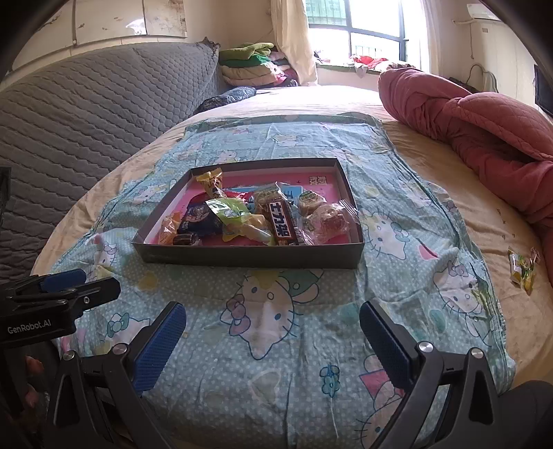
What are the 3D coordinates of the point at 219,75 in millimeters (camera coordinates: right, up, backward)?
(-454, 1397, -1328)

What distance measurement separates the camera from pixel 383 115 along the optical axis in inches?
27.87

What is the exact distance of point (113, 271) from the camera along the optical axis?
24.3 cm

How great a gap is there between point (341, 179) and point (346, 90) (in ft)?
4.450

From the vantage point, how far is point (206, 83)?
1.108 m

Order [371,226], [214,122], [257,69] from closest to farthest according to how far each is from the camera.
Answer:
[371,226] < [214,122] < [257,69]

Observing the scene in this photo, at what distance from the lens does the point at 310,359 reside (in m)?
0.161

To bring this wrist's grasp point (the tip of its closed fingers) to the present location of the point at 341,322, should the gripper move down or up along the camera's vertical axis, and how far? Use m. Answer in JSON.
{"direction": "down", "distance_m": 0.039}

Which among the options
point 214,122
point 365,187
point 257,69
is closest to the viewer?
point 365,187

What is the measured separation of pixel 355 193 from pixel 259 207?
0.166 m

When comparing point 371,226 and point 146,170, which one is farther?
point 146,170

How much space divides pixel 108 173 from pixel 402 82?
3.546 feet

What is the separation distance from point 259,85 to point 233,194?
1.728 meters

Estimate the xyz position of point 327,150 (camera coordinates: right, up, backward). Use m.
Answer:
(0.129, 0.220, -0.463)

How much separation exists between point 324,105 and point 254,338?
38.78 inches

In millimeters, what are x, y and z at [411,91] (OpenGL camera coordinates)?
(464, 509, -468)

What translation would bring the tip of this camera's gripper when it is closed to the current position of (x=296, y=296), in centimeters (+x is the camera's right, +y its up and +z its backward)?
(2.2, -1.9, -8.2)

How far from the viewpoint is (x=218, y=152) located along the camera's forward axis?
51.7cm

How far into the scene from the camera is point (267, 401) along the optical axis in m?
0.138

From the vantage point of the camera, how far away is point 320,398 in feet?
0.441

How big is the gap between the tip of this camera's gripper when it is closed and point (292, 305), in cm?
8.2

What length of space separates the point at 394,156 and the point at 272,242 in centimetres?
41.5

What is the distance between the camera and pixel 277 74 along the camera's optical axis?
1.441m

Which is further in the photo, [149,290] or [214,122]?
[214,122]

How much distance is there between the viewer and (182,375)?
0.506 ft

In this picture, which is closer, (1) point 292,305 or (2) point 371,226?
(1) point 292,305

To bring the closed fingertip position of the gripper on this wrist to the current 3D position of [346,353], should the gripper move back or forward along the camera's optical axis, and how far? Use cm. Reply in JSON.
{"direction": "forward", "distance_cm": 3.0}
